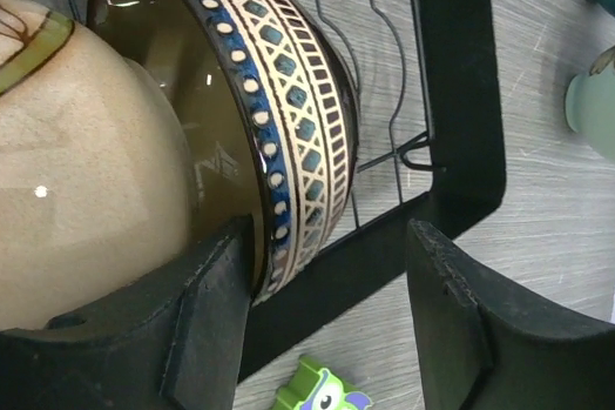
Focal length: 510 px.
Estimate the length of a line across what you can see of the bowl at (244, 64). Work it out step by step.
Actual size ≈ 4.5 cm
Edge pixels: (183, 127), (333, 48)
Apparent size = √((333 - 183)² + (127 - 48)²) = 170 px
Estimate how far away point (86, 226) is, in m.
0.094
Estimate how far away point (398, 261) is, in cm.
24.5
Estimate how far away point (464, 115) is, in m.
0.279
